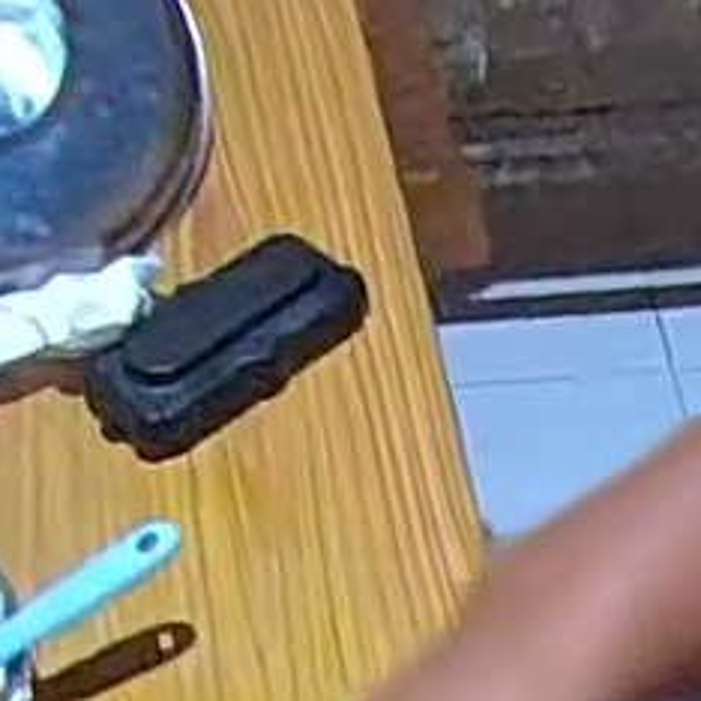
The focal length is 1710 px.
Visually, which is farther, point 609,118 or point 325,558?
point 609,118

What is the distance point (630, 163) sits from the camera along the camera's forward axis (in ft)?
4.663

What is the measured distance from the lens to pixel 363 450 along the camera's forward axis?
0.608 m

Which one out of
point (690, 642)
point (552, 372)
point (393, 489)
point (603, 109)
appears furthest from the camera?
point (552, 372)

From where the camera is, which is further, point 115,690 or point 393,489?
point 393,489

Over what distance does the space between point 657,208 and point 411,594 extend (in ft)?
3.133

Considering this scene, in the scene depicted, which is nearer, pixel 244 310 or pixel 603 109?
pixel 244 310

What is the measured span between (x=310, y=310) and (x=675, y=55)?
32.50 inches

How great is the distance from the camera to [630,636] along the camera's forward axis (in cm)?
34.3

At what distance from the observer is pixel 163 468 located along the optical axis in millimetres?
593

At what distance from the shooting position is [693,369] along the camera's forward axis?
1622mm

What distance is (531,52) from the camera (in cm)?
135.9

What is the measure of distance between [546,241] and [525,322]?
0.625 feet

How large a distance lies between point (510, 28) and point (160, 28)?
0.676 metres

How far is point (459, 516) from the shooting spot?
1.949ft

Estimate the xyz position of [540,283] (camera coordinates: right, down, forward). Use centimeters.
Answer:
(18.6, -6.5, 167.4)

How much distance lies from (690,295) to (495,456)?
0.250m

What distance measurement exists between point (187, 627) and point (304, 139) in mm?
279

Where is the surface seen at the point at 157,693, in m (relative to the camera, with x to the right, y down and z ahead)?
(-0.061, 0.108, 0.534)

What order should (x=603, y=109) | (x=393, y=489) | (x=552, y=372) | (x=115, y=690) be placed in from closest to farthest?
1. (x=115, y=690)
2. (x=393, y=489)
3. (x=603, y=109)
4. (x=552, y=372)

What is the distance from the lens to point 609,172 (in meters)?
1.424

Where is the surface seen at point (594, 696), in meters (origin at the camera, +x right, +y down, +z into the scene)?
(0.049, 0.070, 0.339)

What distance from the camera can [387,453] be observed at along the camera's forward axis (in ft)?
2.002
